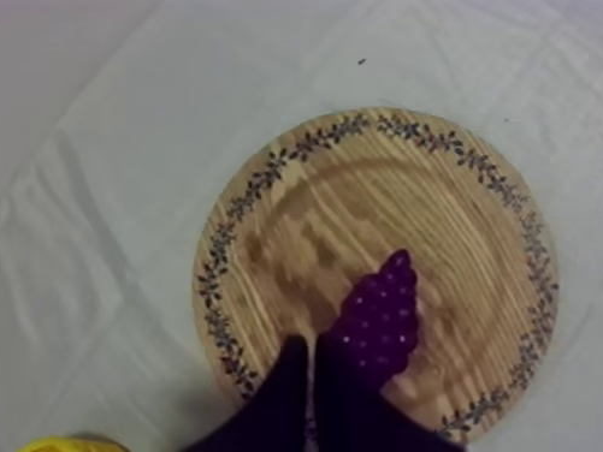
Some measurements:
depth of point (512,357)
36.2 cm
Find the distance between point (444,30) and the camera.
45.2 cm
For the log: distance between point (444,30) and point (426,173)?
16.7 cm
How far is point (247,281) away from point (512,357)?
25.7 cm
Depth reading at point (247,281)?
44.9 cm
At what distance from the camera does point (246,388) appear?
42.4 cm
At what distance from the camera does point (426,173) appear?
42.5 cm
